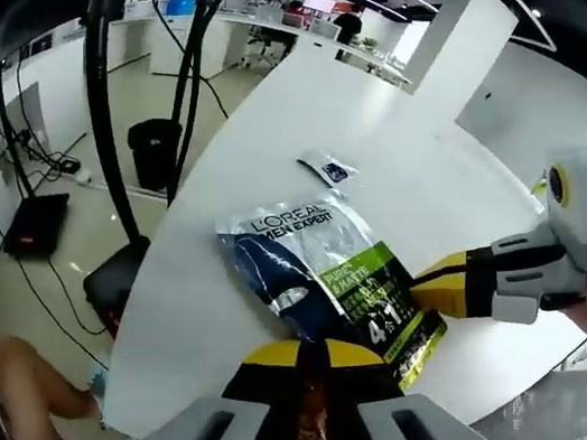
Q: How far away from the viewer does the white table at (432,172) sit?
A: 331 mm
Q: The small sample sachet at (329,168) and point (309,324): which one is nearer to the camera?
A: Point (309,324)
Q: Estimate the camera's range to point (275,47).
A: 2805 mm
